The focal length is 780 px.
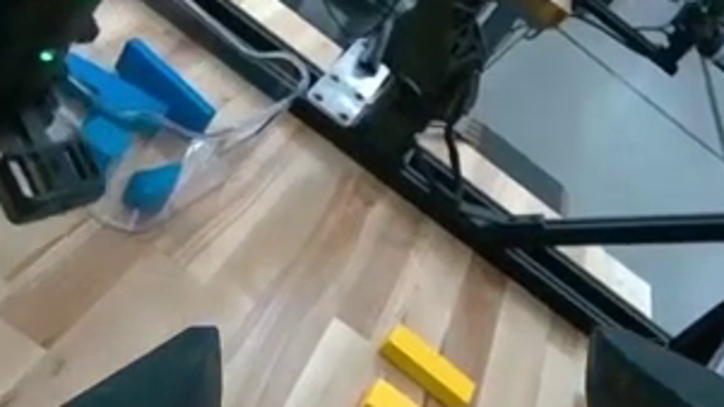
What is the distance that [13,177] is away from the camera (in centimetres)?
38.1

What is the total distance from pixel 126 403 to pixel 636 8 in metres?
2.039

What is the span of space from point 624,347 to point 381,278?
1.779ft

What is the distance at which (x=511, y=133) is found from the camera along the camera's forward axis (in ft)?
10.290

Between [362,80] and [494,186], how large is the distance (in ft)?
0.586

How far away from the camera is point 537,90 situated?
363.9 cm

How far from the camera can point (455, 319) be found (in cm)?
65.6

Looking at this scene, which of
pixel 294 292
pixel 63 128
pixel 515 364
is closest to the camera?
pixel 63 128

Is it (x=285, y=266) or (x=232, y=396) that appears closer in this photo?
(x=232, y=396)

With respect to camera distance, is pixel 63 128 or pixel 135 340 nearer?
pixel 63 128

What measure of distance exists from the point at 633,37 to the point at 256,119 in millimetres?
1351

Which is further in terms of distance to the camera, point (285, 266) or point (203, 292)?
point (285, 266)

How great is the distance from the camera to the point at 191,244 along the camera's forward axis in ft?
1.777

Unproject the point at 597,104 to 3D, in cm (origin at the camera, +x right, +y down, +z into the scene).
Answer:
(118.4, -49.4, 397.4)

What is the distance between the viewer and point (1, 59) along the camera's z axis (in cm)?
34.7

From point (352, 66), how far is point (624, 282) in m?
0.374

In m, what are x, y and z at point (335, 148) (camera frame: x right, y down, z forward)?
(-0.025, -0.051, 0.735)

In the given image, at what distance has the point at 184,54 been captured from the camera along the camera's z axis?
2.313 ft

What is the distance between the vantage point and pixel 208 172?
23.87 inches

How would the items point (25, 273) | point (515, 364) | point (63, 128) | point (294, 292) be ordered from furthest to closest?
point (515, 364) > point (294, 292) > point (25, 273) > point (63, 128)

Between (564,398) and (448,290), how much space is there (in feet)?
0.441

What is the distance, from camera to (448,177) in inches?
30.29

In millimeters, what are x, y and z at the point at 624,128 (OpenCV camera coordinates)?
(1308, -370, 3942)
